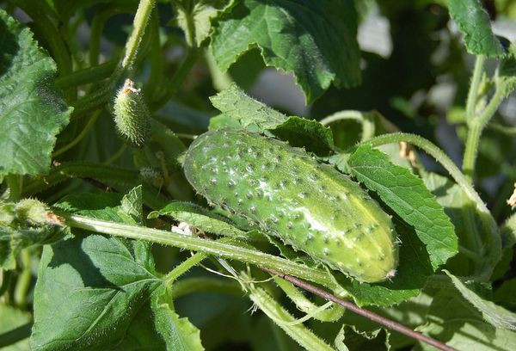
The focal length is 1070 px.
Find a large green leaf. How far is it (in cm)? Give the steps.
Pixel: (407, 200)
Opposite edges: (358, 148), (456, 253)
Apparent size = sqrt((456 - 358)^2 + (253 - 148)^2) = 144 px
Actual size ≈ 6.4 cm
Distance = focal length * actual size / apparent size = 1070 * 6.4 / 144 = 47.6 cm
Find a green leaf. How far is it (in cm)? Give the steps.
Pixel: (268, 121)
Opposite edges: (211, 100), (333, 144)
Apparent size = sqrt((333 - 211)^2 + (144 - 100)^2) = 130 px
Actual size ≈ 6.1 cm
Distance = focal length * actual size / apparent size = 1070 * 6.1 / 130 = 50.2 cm
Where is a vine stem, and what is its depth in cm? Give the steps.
Pixel: (199, 247)
Opposite edges: (58, 213), (331, 278)
Apparent size = sqrt((331 - 58)^2 + (278 - 213)^2) = 281 px
Actual size ≈ 12.3 cm
Distance = focal length * actual size / apparent size = 1070 * 12.3 / 281 = 46.8 cm
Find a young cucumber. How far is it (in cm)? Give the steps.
Pixel: (294, 200)
Opposite edges: (193, 144), (396, 257)
Apparent size = sqrt((396 - 193)^2 + (257 - 144)^2) = 232 px
Actual size ≈ 10.1 cm
Distance = focal length * actual size / apparent size = 1070 * 10.1 / 232 = 46.6 cm
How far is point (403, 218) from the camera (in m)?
0.478
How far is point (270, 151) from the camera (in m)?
0.479
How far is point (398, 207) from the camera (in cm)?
47.8
